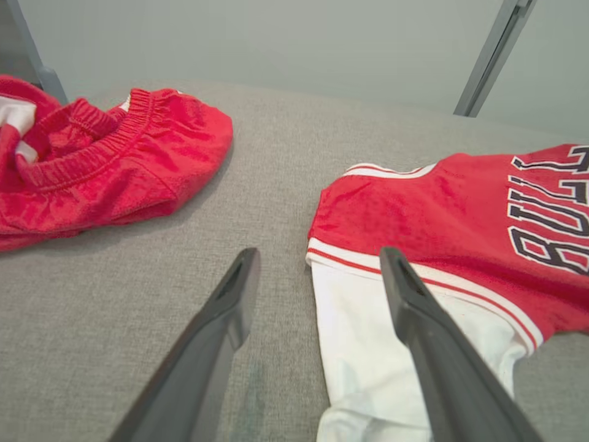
What's the distance to the surface at column 516, row 27 from the camera position?
=> It's 56.1cm away.
What's the distance to the surface at column 67, row 347 from the camera position?
=> It's 16.3cm away.
What's the distance to the surface at column 166, row 178 from the camera position?
=> It's 20.1cm away.
What's the distance to the surface at column 2, row 405 from the camera position?
=> It's 14.5cm away.
What's the distance to the surface at column 507, row 105 from the camera position?
=> It's 67.7cm away.
What's the distance to the surface at column 540, row 372 from the camera position?
=> It's 16.3cm away.
Q: distance between the surface at column 2, row 405 and the surface at column 67, row 347?
=> Around 3.3cm.
